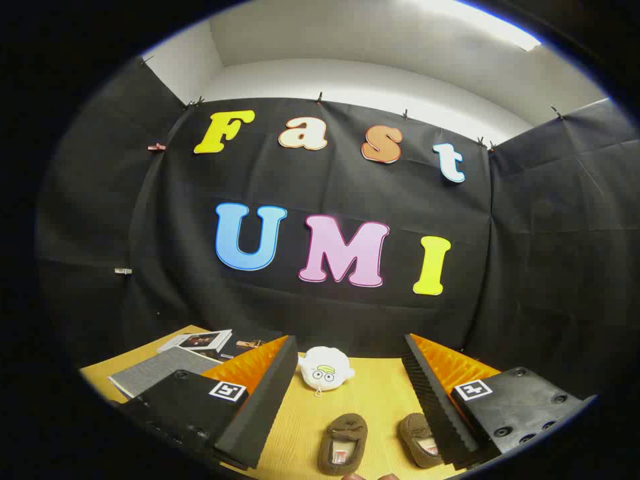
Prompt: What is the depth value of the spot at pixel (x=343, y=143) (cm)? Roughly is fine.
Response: 98 centimetres

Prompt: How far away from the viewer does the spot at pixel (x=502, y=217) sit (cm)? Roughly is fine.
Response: 89 centimetres

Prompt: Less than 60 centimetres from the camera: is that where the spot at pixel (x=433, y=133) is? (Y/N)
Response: N

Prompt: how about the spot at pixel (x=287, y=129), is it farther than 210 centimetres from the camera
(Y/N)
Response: N

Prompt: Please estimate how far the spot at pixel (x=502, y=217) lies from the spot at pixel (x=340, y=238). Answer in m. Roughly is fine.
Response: 0.92 metres

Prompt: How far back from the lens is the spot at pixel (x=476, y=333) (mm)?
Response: 850 millimetres

